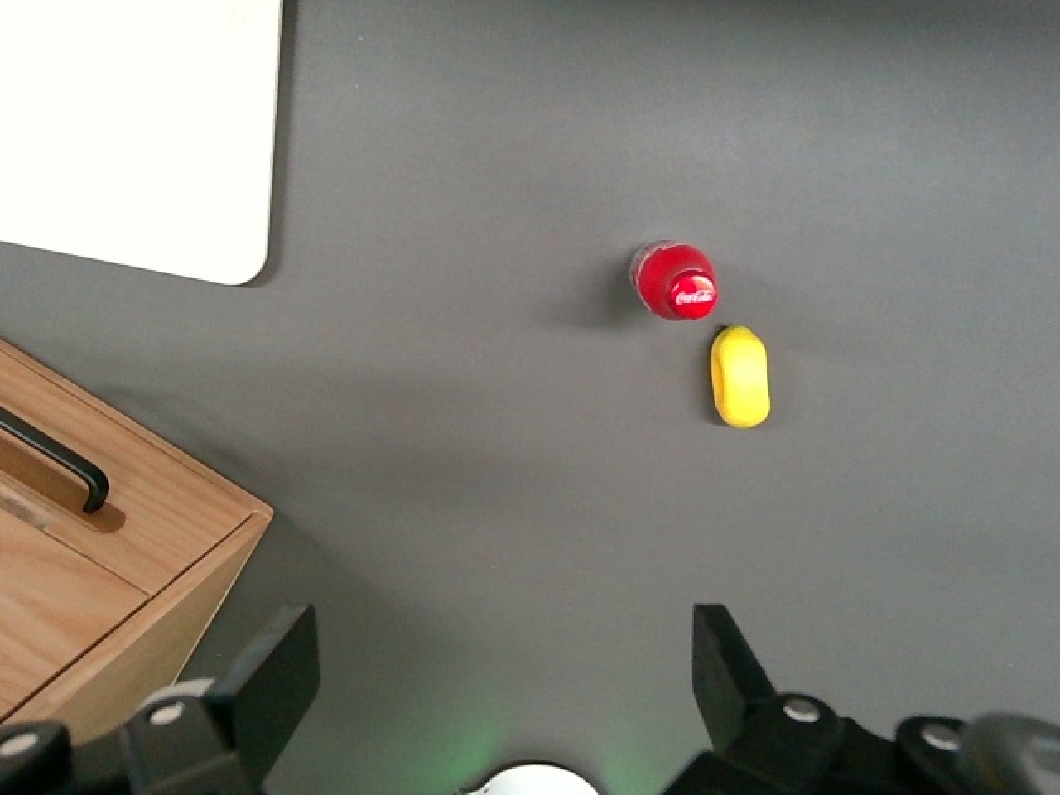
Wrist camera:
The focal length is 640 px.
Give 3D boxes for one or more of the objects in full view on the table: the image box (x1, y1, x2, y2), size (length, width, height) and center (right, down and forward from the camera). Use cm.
1. red Coca-Cola bottle: [631, 240, 719, 320], [4.1, 4.0, 18.0], [9.1, -8.9, 44.4] cm
2. yellow mango: [711, 326, 770, 429], [8.0, 4.0, 4.9], [17.2, -1.8, 52.8] cm

